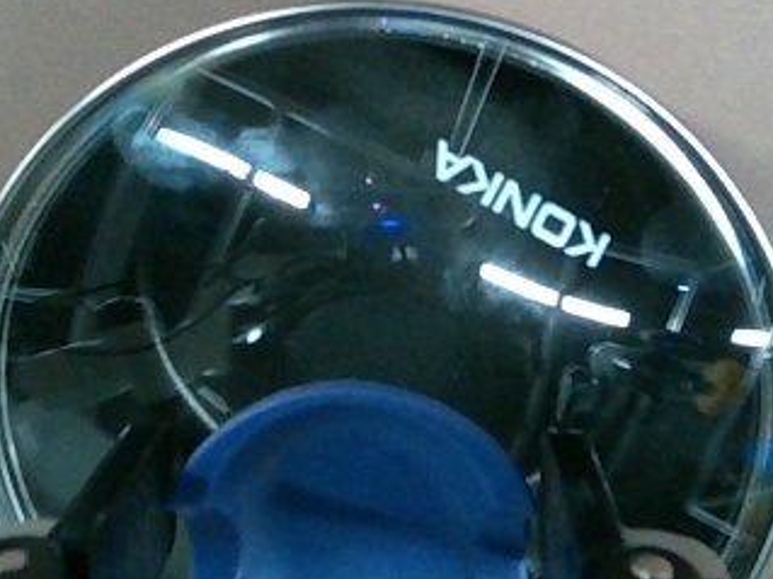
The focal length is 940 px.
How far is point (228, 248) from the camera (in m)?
0.197
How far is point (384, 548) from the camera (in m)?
0.149
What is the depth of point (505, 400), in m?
0.206
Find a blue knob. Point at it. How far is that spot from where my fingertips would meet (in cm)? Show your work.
Where the fingertips would meet: at (355, 508), depth: about 16.4 cm
Blue knob: at (354, 551), depth: about 15.0 cm
Ahead = object depth - fingertip depth = 15.0 - 16.4 = -1.4 cm
Right of the fingertips: about 0.1 cm
Down from the fingertips: about 0.1 cm
Straight-line distance = sqrt(ahead^2 + right^2 + down^2) = sqrt((-1.4)^2 + 0.1^2 + 0.1^2) = 1.4 cm
